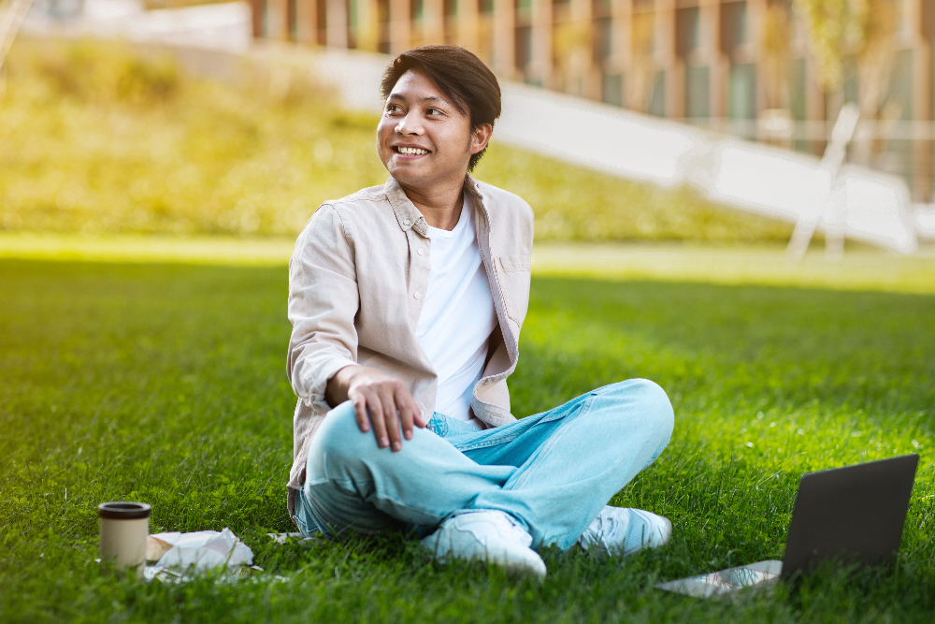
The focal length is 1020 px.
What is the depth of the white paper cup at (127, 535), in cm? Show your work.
Edge pixels: (138, 502), (138, 577)
Real size: about 17.5 cm
Size in pixels = 577 - 502 = 75 px
Depth = focal length * real size / size in pixels = 1020 * 17.5 / 75 = 238.0 cm
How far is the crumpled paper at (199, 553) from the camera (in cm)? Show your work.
Edge pixels: (146, 559), (250, 548)
Real size: about 26.4 cm
Size in pixels = sqrt((250 - 146)^2 + (559 - 548)^2) = 105 px
Depth = focal length * real size / size in pixels = 1020 * 26.4 / 105 = 256.5 cm
